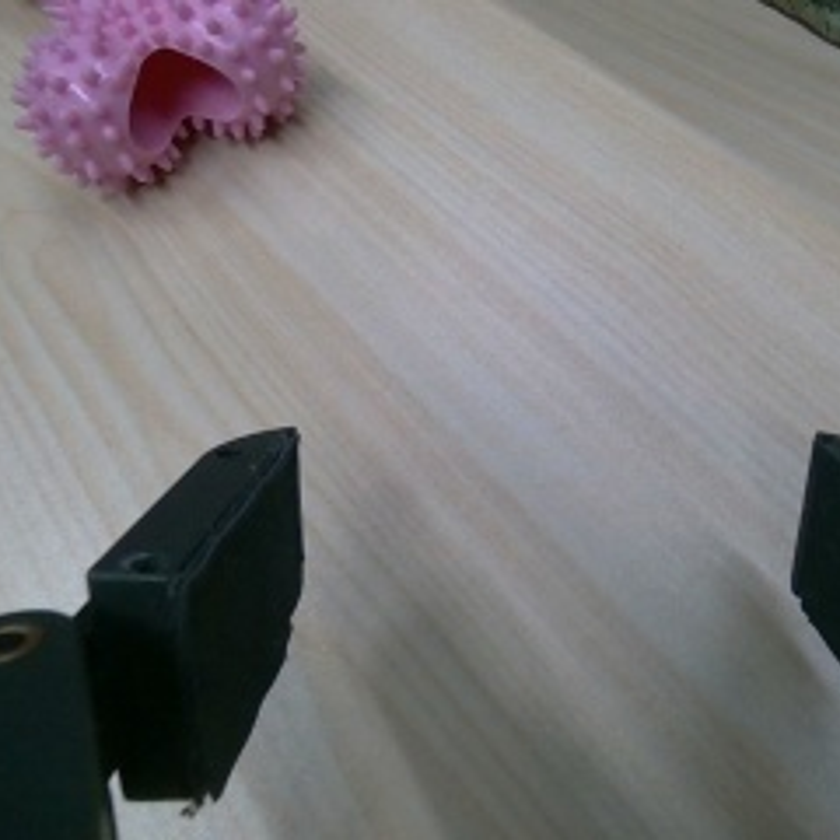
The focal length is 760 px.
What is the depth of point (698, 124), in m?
0.161
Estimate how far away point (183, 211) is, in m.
0.163
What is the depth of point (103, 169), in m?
0.152
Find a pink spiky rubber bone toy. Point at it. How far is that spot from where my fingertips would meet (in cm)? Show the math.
Where the fingertips would meet: at (535, 464), depth ≈ 11.2 cm
Pink spiky rubber bone toy: at (145, 68), depth ≈ 15.1 cm
Ahead = object depth - fingertip depth = 15.1 - 11.2 = 3.9 cm
Right of the fingertips ≈ -7.5 cm
Down from the fingertips ≈ -7.7 cm
Straight-line distance = sqrt(ahead^2 + right^2 + down^2) = sqrt(3.9^2 + (-7.5)^2 + (-7.7)^2) = 11.4 cm
